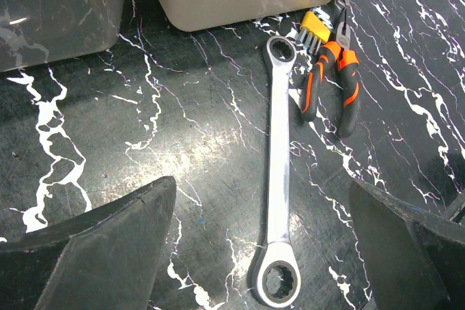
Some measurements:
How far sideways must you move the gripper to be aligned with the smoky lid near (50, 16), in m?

0.113 m left or so.

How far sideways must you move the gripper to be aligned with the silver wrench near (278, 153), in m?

0.013 m right or so.

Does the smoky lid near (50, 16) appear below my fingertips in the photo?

No.

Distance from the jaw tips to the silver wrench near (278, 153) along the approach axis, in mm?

Looks like 74 mm.

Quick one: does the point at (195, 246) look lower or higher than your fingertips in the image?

In the image, the point at (195, 246) appears lower than the fingertips.

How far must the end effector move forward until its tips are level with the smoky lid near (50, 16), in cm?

7.3 cm more.

